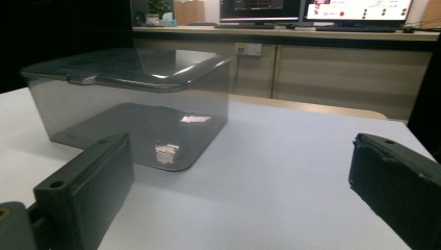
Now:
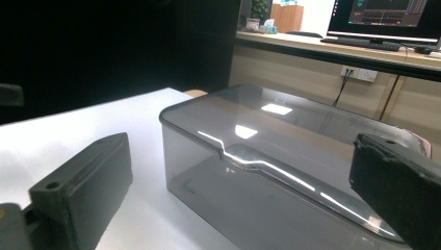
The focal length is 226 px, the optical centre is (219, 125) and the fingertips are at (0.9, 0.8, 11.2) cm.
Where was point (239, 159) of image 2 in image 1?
[82, 77]
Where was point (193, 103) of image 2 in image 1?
[59, 59]
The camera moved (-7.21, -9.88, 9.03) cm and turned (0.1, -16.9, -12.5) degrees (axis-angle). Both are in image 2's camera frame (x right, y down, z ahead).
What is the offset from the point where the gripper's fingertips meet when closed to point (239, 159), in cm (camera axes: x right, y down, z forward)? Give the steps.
Same point in image 1: (82, 77)
Lens distortion: small
Without the rotation = (82, 77) rotated by (-0.1, 16.9, 12.5) degrees = (172, 64)
Disparity in y = 64 - 159 = -95 px
Pixels from centre = 64 - 125 = -61 px
Depth = (focal length · move down - pixels from centre · move ahead) / disparity = (226 · (-9.88) - (-61) · 9.03) / (-95) = (-2232.88 - (-550.83)) / (-95) = -1682.05 / (-95) = 17.7 cm
Right of the camera = (x - centre x) · depth / focal length = (239 - 219) · 17.7 / 226 = 1.6 cm
Down from the camera = (y - centre y) · depth / focal length = (159 - 125) · 17.7 / 226 = 2.7 cm
From the fingertips = (right, down, depth) - fingertips = (1.6, 2.7, 17.7) - (0.9, 0.8, 11.2) = (0.7, 1.9, 6.5) cm
Between the fingers? no
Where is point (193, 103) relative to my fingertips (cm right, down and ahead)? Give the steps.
Same point in image 1: (59, 59)
Lens distortion: small
Without the rotation = (59, 59) rotated by (-0.1, 16.9, 12.5) degrees = (158, 46)
Disparity in y = 46 - 103 = -57 px
Pixels from centre = 46 - 125 = -79 px
Depth = (focal length · move down - pixels from centre · move ahead) / disparity = (226 · (-9.88) - (-79) · 9.03) / (-57) = (-2232.88 - (-713.37)) / (-57) = -1519.51 / (-57) = 26.7 cm
Right of the camera = (x - centre x) · depth / focal length = (193 - 219) · 26.7 / 226 = -3.1 cm
Down from the camera = (y - centre y) · depth / focal length = (103 - 125) · 26.7 / 226 = -2.6 cm
From the fingertips = (right, down, depth) - fingertips = (-3.1, -2.6, 26.7) - (0.9, 0.8, 11.2) = (-4.0, -3.4, 15.5) cm
Between the fingers? no
